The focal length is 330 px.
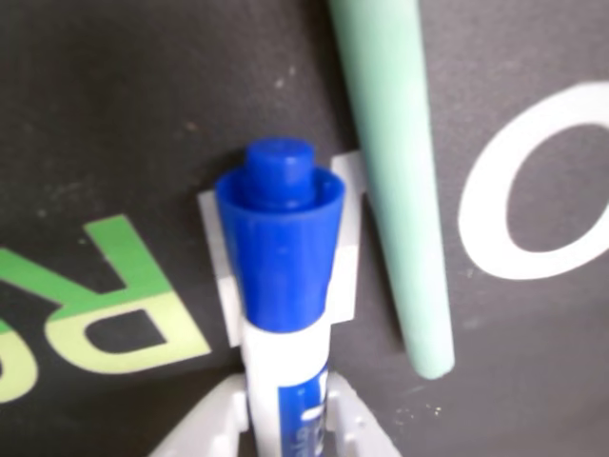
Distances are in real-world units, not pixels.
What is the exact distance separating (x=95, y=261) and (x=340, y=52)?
0.056m

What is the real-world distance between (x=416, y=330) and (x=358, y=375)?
2.9 centimetres

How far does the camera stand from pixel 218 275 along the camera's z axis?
66 mm

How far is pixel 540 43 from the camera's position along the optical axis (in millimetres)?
48

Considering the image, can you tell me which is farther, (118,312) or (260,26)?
(118,312)

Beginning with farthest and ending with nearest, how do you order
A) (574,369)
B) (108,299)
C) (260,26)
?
(574,369)
(108,299)
(260,26)

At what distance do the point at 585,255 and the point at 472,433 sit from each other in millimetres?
73

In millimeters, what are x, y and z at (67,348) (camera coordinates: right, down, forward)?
(-53, 26, 75)

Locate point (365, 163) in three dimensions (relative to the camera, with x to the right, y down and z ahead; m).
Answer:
(0.009, -0.010, 0.049)

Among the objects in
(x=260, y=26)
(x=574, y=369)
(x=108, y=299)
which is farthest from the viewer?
(x=574, y=369)

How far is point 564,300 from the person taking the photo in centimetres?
7.7

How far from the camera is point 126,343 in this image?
75mm

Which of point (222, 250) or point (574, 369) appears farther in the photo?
point (574, 369)

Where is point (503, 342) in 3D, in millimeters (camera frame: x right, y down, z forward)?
(51, 28, 84)

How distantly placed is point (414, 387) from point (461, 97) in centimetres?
7.6

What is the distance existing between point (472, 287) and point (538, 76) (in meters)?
0.042

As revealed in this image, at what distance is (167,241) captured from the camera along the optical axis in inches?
2.42

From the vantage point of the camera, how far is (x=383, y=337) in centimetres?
8.0

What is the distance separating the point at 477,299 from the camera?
0.245 ft

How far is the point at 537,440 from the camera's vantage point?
0.116 meters

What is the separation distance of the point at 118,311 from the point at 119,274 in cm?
1.0

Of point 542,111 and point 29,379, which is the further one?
point 29,379

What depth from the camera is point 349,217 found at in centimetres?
6.1
